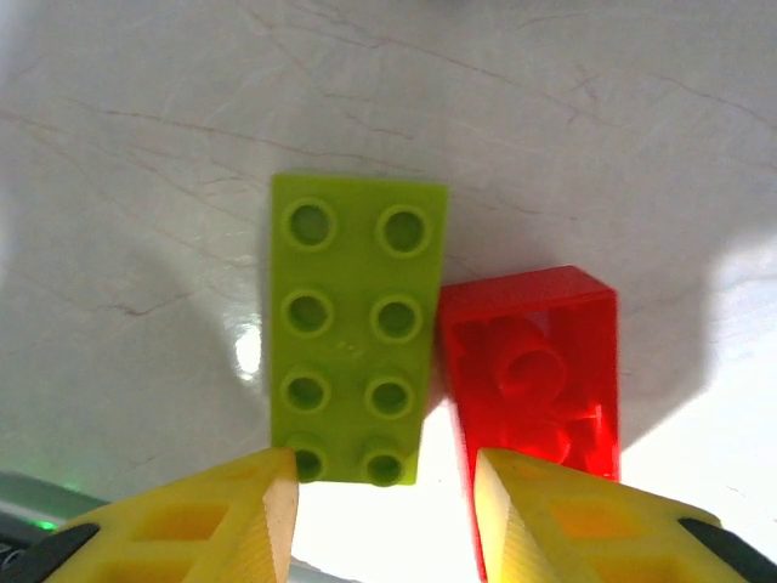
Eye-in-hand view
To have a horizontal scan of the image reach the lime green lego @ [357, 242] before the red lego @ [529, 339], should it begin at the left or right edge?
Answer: left
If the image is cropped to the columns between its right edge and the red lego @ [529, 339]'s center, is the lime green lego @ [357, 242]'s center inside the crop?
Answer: no
